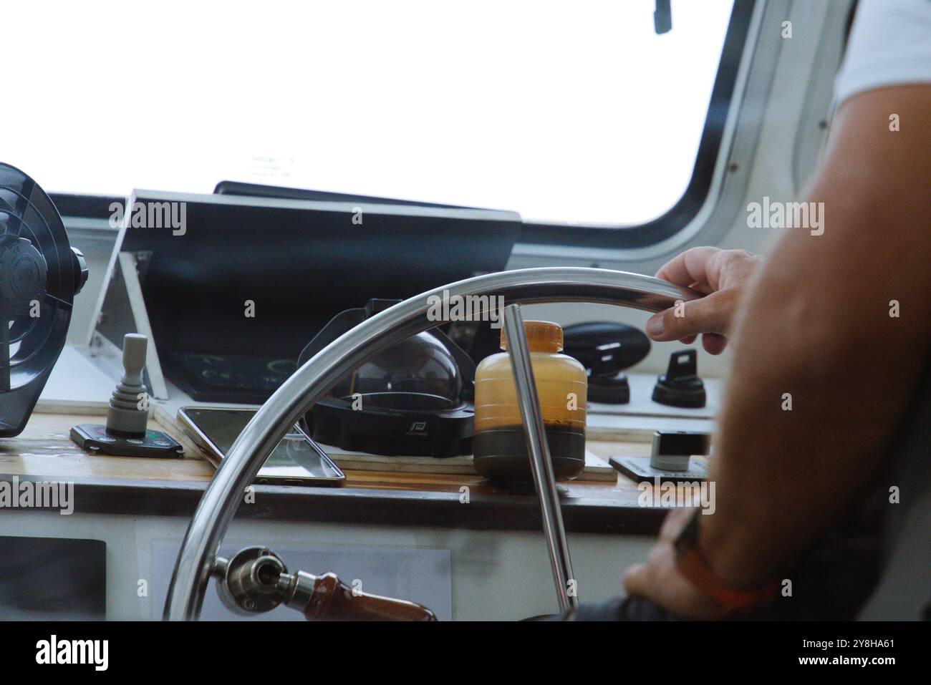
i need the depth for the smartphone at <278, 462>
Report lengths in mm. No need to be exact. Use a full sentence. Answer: The smartphone at <278, 462> appears at a camera distance of 1031 mm.
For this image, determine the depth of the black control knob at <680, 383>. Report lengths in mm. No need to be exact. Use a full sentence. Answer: From where the picture was taken, the black control knob at <680, 383> is about 1459 mm away.
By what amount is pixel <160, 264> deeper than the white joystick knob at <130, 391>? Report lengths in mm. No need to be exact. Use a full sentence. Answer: With the white joystick knob at <130, 391> set to zero depth, pixel <160, 264> sits at 183 mm.
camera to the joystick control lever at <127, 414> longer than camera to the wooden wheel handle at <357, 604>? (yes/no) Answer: Yes
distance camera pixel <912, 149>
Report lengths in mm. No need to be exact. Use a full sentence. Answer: The distance from the camera to pixel <912, 149> is 636 mm.
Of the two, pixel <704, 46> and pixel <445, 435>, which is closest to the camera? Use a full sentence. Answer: Looking at pixel <704, 46> and pixel <445, 435>, the camera sits closer to pixel <445, 435>.
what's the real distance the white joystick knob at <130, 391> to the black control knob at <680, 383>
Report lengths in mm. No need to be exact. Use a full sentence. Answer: The real-world distance between the white joystick knob at <130, 391> and the black control knob at <680, 383> is approximately 606 mm.
